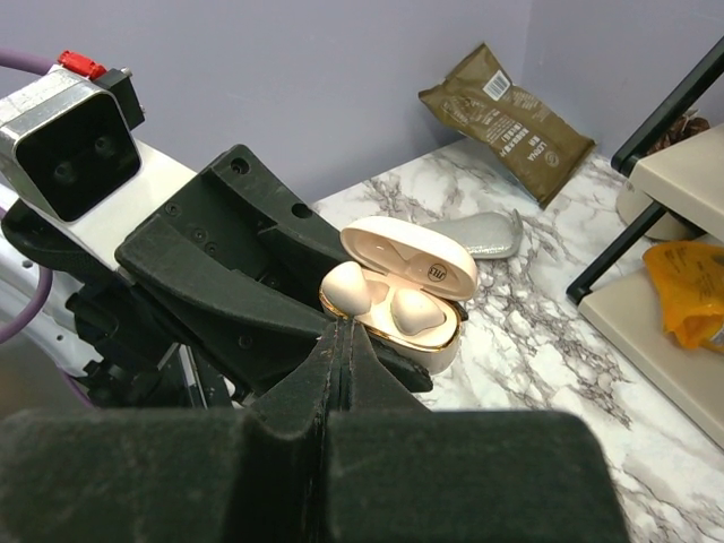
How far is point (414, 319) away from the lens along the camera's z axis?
0.147 meters

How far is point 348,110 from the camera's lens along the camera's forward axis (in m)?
0.739

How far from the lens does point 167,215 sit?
0.181 metres

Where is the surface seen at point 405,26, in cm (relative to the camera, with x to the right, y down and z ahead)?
(6.3, -38.7, 69.0)

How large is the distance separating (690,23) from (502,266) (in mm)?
387

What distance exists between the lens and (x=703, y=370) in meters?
0.472

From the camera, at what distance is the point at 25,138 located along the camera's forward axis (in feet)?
0.466

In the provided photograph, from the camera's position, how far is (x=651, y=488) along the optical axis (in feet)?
1.415

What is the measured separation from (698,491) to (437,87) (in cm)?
65.3

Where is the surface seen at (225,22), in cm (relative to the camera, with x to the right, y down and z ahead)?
(-18.1, -32.8, 57.2)

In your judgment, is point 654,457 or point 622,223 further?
point 622,223

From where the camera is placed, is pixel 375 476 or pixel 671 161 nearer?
pixel 375 476

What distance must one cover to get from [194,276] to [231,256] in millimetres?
31

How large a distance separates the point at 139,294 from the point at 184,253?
3.1cm

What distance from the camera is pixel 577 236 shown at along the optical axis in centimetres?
65.4

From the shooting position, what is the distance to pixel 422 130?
0.840m

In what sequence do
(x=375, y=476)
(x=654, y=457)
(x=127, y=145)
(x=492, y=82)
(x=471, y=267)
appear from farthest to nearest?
1. (x=492, y=82)
2. (x=654, y=457)
3. (x=127, y=145)
4. (x=471, y=267)
5. (x=375, y=476)
